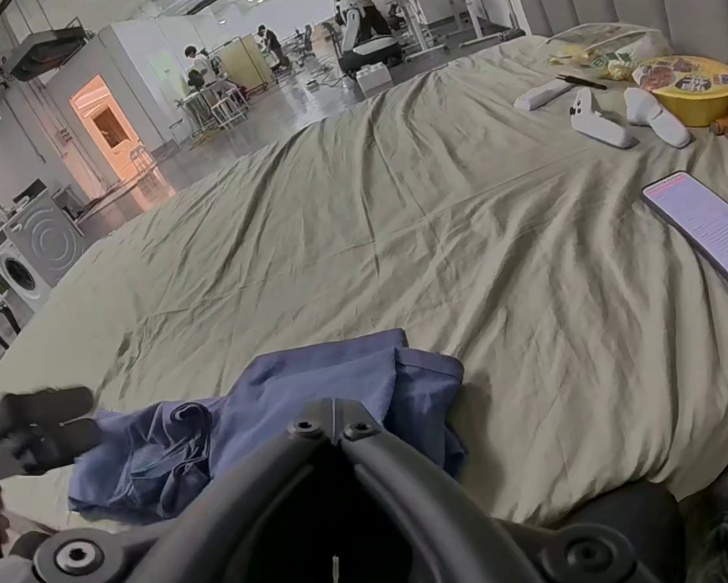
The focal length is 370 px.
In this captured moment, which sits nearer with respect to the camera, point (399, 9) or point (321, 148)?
point (321, 148)

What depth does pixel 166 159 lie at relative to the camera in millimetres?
5458

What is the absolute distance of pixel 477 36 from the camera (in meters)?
3.03

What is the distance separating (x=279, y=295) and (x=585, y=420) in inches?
14.96

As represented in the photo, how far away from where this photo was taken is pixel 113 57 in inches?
190.70

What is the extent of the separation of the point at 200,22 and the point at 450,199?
7850 millimetres

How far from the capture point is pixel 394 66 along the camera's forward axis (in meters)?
3.43

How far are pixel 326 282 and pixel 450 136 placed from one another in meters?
0.37

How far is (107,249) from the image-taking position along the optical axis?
3.599 ft

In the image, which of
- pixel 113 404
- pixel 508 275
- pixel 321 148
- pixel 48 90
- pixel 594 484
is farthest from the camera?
pixel 48 90

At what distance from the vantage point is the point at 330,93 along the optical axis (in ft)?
12.89

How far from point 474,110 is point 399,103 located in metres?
0.27

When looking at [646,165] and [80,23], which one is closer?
[646,165]

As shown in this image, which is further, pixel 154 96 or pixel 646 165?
pixel 154 96

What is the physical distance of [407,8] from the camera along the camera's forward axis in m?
3.40

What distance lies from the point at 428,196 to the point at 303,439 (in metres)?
0.47

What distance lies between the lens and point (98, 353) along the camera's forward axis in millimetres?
566

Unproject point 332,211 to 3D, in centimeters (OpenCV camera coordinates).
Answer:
(-5.0, -13.0, 59.0)

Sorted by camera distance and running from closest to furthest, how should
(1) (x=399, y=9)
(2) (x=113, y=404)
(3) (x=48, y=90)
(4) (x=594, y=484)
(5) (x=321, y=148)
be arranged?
(4) (x=594, y=484) → (2) (x=113, y=404) → (5) (x=321, y=148) → (1) (x=399, y=9) → (3) (x=48, y=90)

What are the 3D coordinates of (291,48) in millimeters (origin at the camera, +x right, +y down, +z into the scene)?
(-1271, -4407, 5666)

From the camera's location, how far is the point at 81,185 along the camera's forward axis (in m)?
5.69

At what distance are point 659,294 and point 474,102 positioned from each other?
0.59 meters

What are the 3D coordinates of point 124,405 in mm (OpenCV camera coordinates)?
(-325, 168, 430)
